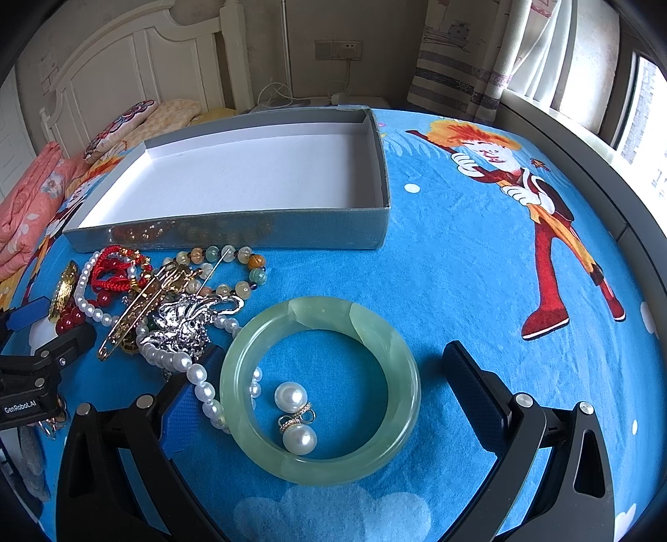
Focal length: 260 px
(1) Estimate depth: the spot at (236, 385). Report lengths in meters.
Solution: 0.084
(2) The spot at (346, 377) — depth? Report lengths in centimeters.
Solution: 10.7
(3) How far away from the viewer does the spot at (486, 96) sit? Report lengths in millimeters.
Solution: 360
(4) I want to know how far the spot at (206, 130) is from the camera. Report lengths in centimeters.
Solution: 23.4
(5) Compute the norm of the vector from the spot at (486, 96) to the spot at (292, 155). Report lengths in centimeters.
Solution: 45.4
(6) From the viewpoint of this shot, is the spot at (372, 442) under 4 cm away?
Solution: no
